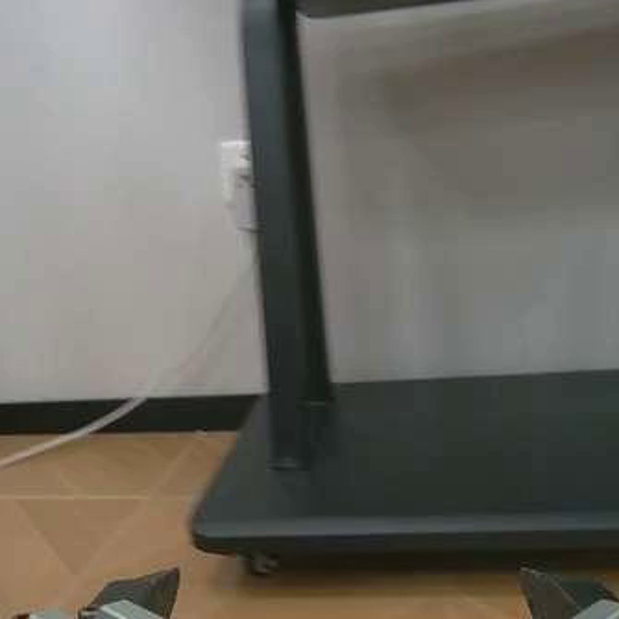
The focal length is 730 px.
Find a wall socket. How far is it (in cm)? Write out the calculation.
Position in the image: (233, 170)
Opposite edges: (234, 140), (240, 227)
Size in pixels = sqrt((240 - 234)^2 + (227 - 140)^2) = 87 px
Real size ≈ 11.5 cm
Distance = focal length * real size / size in pixels = 730 * 11.5 / 87 = 96.5 cm
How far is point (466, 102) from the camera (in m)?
0.924
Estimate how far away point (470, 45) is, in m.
0.901
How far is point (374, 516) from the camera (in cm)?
67.3
